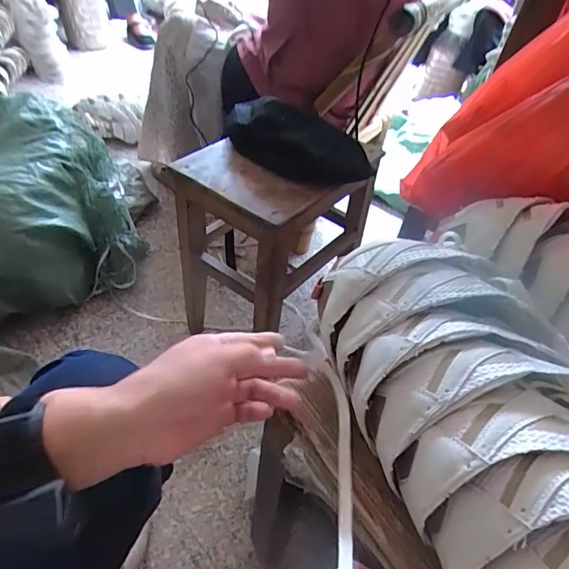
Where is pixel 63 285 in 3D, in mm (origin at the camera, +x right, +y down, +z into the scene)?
(-478, 2, 1008)

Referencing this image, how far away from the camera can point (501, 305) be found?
0.33 m

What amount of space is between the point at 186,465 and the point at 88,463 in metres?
0.58

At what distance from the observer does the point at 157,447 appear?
31.3 cm

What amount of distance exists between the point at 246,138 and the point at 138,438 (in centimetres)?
59.8

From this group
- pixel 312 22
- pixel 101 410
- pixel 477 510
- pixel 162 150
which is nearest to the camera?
pixel 477 510

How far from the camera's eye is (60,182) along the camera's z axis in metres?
1.00

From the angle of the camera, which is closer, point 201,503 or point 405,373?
point 405,373

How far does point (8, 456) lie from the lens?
0.904 ft

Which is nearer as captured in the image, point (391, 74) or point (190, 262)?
point (190, 262)

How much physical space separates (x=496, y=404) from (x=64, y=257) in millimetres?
899

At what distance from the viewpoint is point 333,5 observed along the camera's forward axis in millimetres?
828

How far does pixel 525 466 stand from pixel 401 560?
0.14m

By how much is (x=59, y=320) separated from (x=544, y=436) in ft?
3.32

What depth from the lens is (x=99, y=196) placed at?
1.06 m

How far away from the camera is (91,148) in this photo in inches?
43.22

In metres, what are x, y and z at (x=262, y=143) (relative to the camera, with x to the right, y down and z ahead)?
(-0.036, -0.236, 0.777)

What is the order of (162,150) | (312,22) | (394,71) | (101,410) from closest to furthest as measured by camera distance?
(101,410), (312,22), (394,71), (162,150)

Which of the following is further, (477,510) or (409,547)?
(409,547)

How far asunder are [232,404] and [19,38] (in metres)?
2.01

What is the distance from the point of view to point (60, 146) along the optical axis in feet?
3.30

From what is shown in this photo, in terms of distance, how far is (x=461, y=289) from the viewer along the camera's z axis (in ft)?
1.11

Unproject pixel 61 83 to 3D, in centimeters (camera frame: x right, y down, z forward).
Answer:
(-95.3, -85.9, 199.2)
